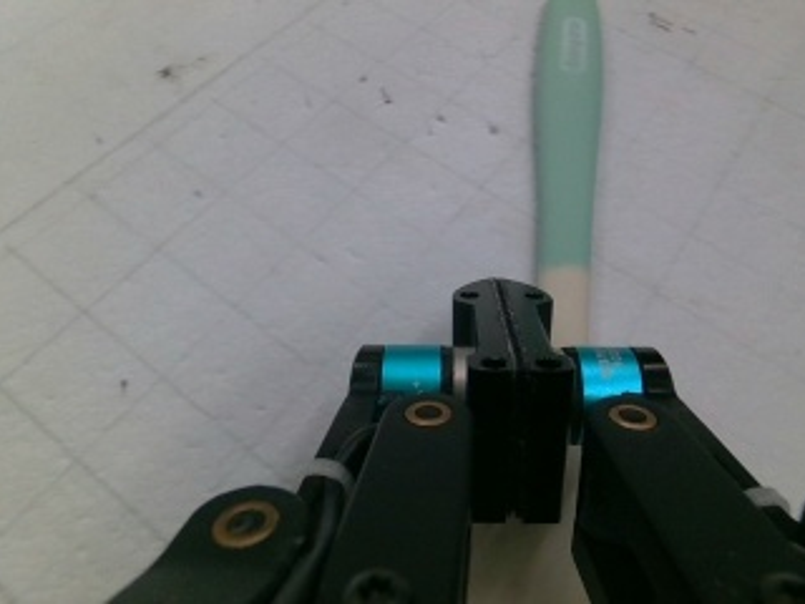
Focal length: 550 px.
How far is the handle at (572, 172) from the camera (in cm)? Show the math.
Physical size ≈ 1.5 cm
Opposite edges: (534, 172), (594, 172)
Size in the image = 594 - 534 = 60 px
Depth = focal length * physical size / size in the image = 550 * 1.5 / 60 = 13.8 cm
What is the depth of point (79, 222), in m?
0.124
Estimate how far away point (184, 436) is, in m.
0.103
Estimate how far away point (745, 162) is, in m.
0.145
